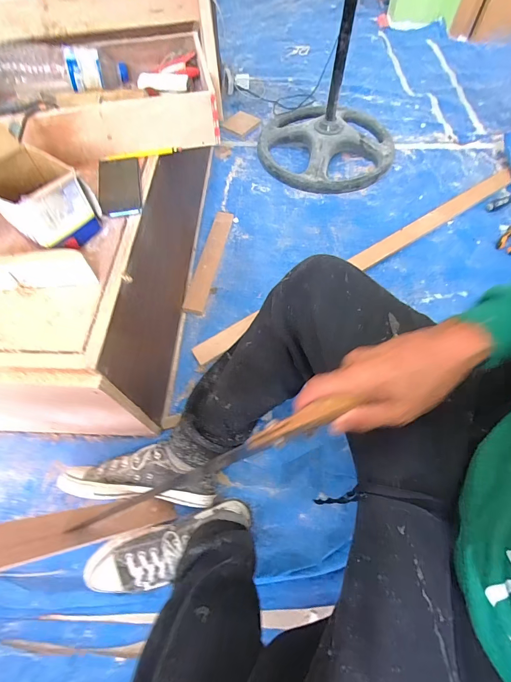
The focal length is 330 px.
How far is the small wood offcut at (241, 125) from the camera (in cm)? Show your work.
Opposite edges: (229, 117), (255, 129)
True span across the view ≈ 11.4 cm
Span in pixels = √((255 - 229)² + (129 - 117)²) = 29 px
Distance = focal length · true span / span in pixels = 330 · 11.4 / 29 = 129.7 cm
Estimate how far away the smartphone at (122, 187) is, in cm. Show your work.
Opposite edges: (119, 158), (119, 217)
True span across the view ≈ 10.7 cm
Span in pixels = 217 - 158 = 59 px
Distance = focal length · true span / span in pixels = 330 · 10.7 / 59 = 59.8 cm
